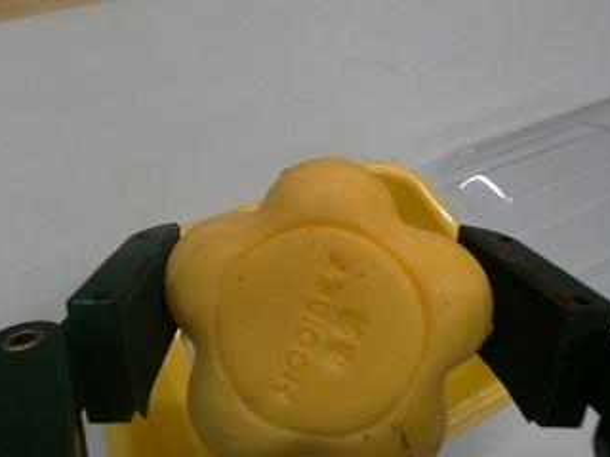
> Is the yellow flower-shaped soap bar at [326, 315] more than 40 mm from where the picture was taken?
Yes.
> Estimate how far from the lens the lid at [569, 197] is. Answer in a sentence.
The z-distance from the camera to the lid at [569, 197] is 208 mm.
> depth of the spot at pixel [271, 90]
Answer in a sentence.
The camera is separated from the spot at pixel [271, 90] by 227 mm.
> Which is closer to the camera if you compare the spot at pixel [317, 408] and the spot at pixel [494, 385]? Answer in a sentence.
In the depth comparison of the spot at pixel [317, 408] and the spot at pixel [494, 385], the closer one is the spot at pixel [317, 408].
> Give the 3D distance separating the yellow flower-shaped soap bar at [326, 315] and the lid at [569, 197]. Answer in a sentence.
The actual distance between the yellow flower-shaped soap bar at [326, 315] and the lid at [569, 197] is close to 190 mm.
